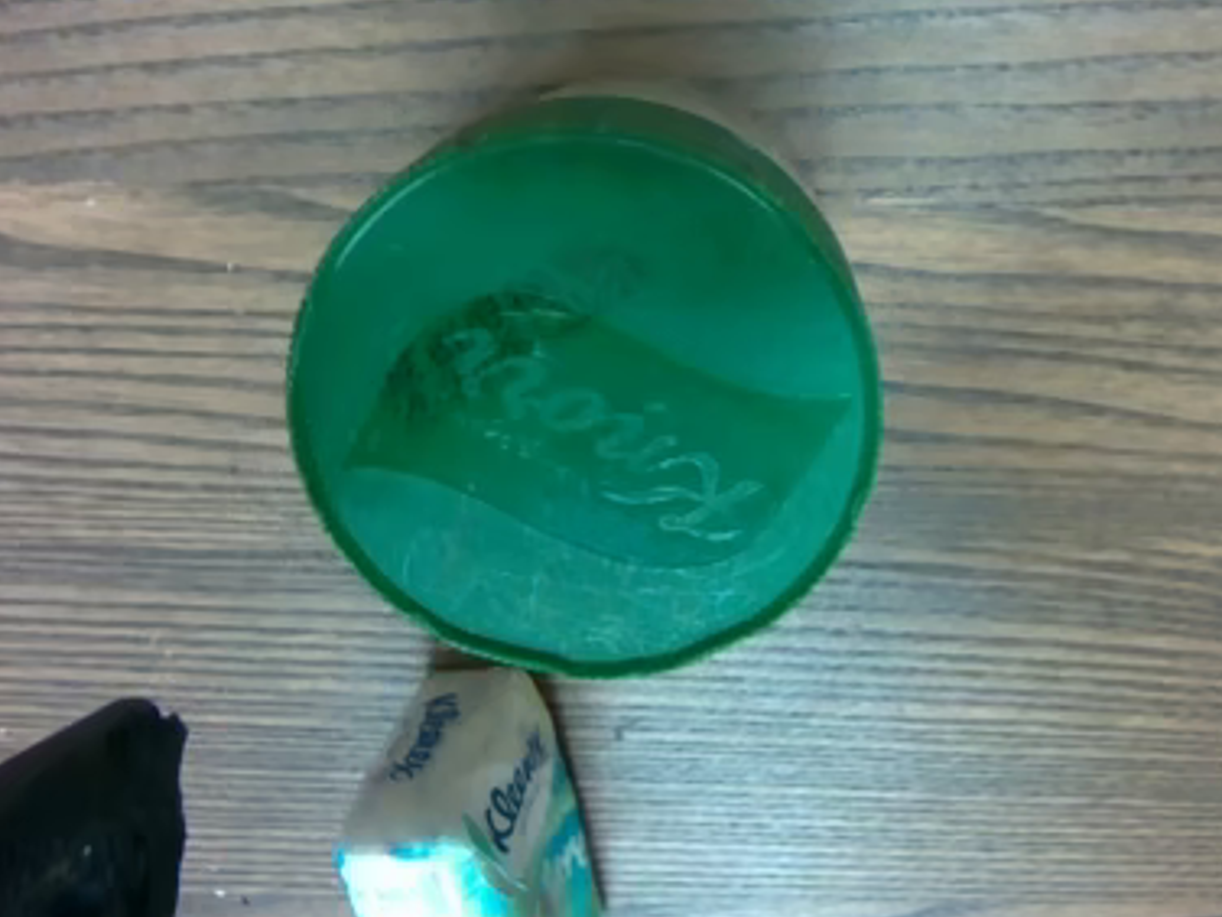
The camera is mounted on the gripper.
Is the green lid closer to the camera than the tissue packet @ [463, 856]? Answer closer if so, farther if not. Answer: closer
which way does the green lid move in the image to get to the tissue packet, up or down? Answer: down
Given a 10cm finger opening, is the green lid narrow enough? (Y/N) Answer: Y
